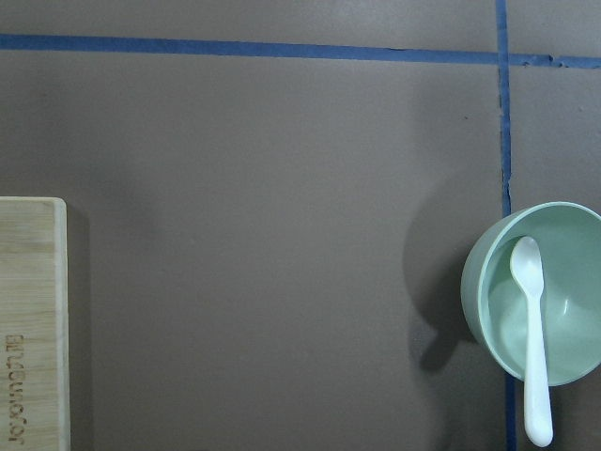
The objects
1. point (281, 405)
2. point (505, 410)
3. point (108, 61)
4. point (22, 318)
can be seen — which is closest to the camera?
point (22, 318)

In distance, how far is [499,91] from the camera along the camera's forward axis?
363 mm

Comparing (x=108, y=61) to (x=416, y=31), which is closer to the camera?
(x=108, y=61)

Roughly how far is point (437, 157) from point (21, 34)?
0.309m

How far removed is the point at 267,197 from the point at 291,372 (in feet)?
0.437

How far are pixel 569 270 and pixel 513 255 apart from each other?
5.2 cm

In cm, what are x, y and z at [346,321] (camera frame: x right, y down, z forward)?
(3.6, 7.4, 33.9)

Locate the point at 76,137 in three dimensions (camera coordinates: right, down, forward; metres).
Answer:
(-0.150, -0.060, 0.292)

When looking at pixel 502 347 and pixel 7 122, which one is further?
pixel 502 347

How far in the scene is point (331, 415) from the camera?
33.8 centimetres

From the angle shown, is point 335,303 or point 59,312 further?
point 335,303

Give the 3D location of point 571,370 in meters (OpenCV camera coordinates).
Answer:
(0.206, 0.109, 0.330)

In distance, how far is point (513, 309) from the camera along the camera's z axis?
358 millimetres

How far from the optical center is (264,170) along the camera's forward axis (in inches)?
12.64

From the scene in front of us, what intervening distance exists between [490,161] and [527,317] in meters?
0.129

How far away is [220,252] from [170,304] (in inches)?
1.99

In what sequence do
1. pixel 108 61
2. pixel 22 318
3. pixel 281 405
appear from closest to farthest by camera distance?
1. pixel 22 318
2. pixel 108 61
3. pixel 281 405

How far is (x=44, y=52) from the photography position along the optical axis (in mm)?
286

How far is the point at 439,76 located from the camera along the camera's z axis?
0.350m

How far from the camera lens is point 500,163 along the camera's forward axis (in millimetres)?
366

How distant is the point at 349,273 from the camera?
13.33 inches

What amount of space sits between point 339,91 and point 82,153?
189 mm

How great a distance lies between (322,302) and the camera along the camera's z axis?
334 millimetres
